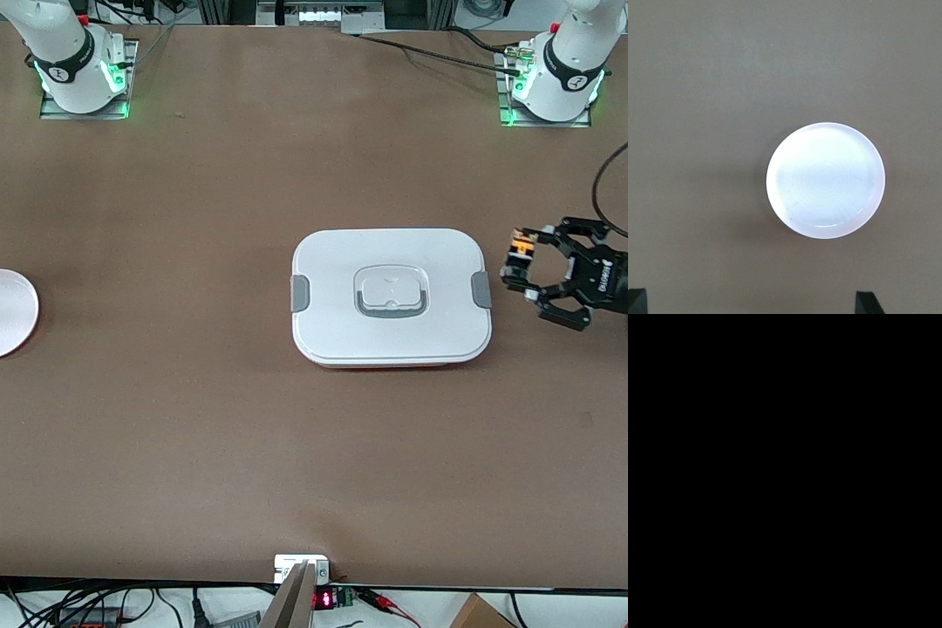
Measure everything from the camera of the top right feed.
Q1. Estimate the distance between the fingertips and the pink plate @ (826, 180). Use a full sentence.
A1. Measured from the fingertips, the pink plate @ (826, 180) is 41.1 cm away.

